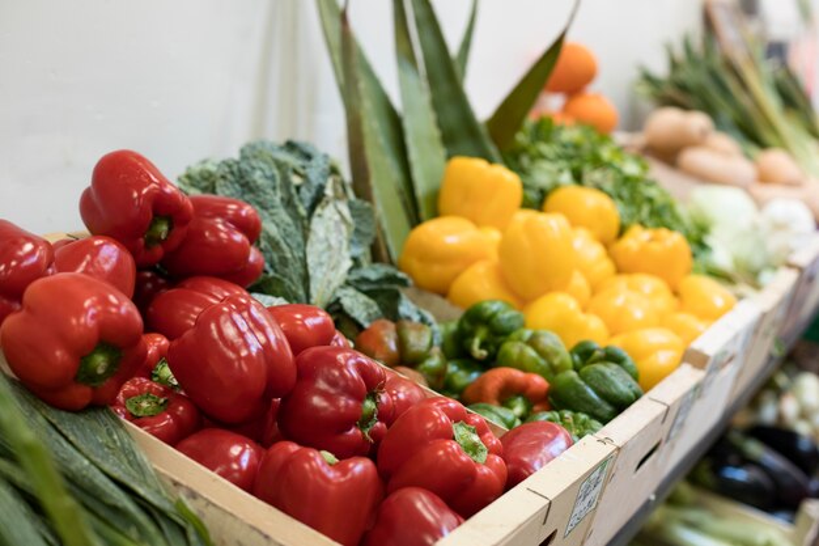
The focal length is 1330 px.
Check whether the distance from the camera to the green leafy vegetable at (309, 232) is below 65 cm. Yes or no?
no

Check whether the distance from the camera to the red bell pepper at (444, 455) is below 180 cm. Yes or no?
yes

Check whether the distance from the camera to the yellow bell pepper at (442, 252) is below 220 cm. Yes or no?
yes

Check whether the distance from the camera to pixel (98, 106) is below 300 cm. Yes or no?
yes

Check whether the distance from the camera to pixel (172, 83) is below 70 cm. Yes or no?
no

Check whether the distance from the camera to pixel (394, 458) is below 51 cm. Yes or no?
no

